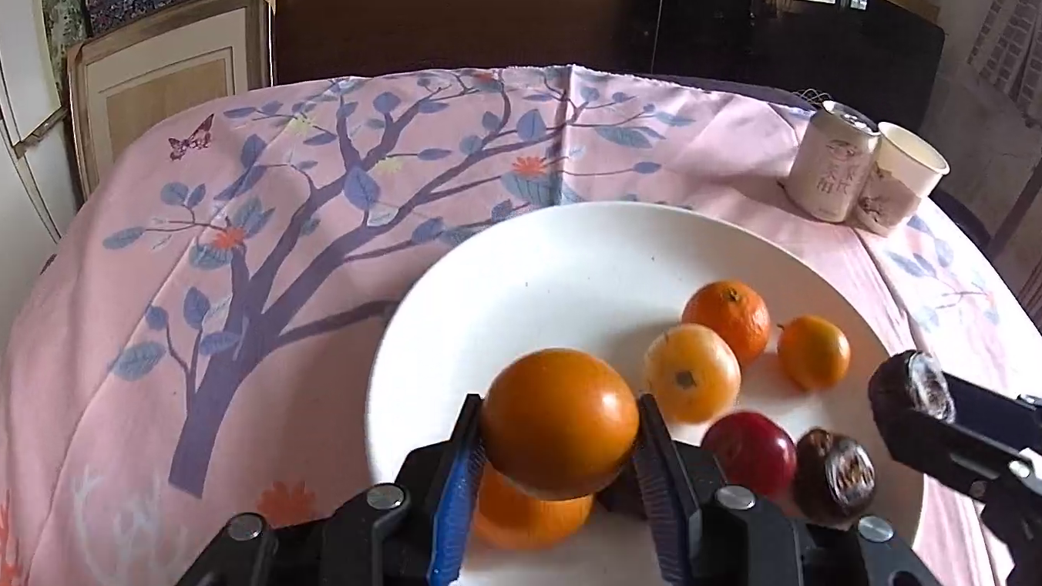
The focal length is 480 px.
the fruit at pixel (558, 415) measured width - 1.3 inches
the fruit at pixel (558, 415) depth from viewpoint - 3.8 inches
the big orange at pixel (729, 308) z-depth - 8.3 inches
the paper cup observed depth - 11.6 inches
